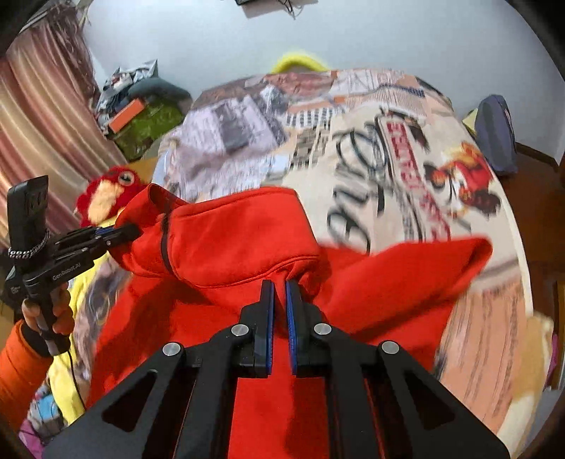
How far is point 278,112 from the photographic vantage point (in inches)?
18.58

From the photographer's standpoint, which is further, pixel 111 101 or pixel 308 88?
pixel 111 101

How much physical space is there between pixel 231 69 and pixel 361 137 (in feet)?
4.169

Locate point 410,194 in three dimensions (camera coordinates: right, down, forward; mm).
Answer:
(187, -54, 255)

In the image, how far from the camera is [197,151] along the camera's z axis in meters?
0.462

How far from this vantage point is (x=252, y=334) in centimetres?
7.5

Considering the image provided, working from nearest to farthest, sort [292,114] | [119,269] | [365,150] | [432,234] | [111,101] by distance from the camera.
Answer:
[432,234], [365,150], [119,269], [292,114], [111,101]

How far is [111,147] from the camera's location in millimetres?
1306

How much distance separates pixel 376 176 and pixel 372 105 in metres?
0.163

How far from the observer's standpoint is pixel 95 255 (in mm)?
154

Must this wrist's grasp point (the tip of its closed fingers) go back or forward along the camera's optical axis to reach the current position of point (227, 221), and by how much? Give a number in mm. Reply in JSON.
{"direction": "forward", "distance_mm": 29}

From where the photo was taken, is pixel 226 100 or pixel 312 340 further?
pixel 226 100

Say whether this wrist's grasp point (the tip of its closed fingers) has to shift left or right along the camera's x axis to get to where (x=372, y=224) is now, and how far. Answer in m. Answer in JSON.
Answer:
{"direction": "right", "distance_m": 0.110}

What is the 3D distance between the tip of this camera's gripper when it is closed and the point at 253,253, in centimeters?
3.1

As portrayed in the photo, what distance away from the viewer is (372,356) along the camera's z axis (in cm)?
6.1

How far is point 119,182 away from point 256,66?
3.547ft

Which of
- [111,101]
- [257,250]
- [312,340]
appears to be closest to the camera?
[312,340]

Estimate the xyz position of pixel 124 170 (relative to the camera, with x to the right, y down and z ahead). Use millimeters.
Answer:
(-520, -217, 595)

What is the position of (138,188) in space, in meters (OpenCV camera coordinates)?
(-0.442, -0.146, 0.593)

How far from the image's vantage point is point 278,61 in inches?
39.36

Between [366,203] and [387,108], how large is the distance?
0.801 feet

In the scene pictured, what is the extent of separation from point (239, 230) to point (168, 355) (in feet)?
0.353

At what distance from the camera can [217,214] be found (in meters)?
0.158

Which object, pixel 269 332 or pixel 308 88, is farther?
pixel 308 88

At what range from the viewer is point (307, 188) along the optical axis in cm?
28.0

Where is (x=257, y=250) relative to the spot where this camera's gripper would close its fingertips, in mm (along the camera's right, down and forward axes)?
(-13, -25, 14)

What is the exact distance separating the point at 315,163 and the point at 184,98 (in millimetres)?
1554
